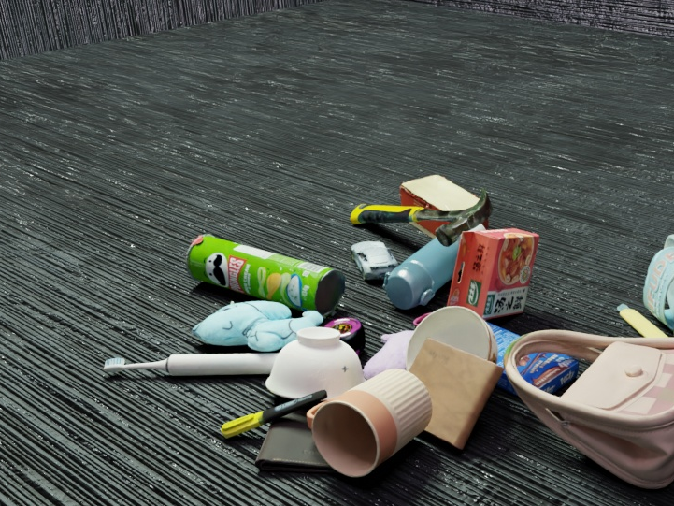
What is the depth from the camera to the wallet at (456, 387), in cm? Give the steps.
Edge pixels: (466, 352), (425, 432)
Physical size parallel to the image plane ~ 10.0 cm
Size in pixels = sqrt((466 - 425)**2 + (432 - 352)**2) = 90 px
Focal length ~ 860 px
Distance = focal length * physical size / size in pixels = 860 * 10.0 / 90 = 95.6 cm
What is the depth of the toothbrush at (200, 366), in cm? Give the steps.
Edge pixels: (103, 366), (272, 363)
Physical size parallel to the image plane ~ 20.7 cm
Size in pixels = sqrt((272 - 103)**2 + (366 - 363)**2) = 169 px
Distance = focal length * physical size / size in pixels = 860 * 20.7 / 169 = 105.3 cm
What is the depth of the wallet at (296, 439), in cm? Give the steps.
Edge pixels: (255, 463), (327, 463)
Physical size parallel to the image plane ~ 7.9 cm
Size in pixels = 327 - 255 = 72 px
Distance = focal length * physical size / size in pixels = 860 * 7.9 / 72 = 94.4 cm
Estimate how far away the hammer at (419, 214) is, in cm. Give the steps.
Edge pixels: (352, 224), (492, 208)
Physical size parallel to the image plane ~ 22.1 cm
Size in pixels = sqrt((492 - 352)**2 + (224 - 208)**2) = 141 px
Distance = focal length * physical size / size in pixels = 860 * 22.1 / 141 = 134.8 cm
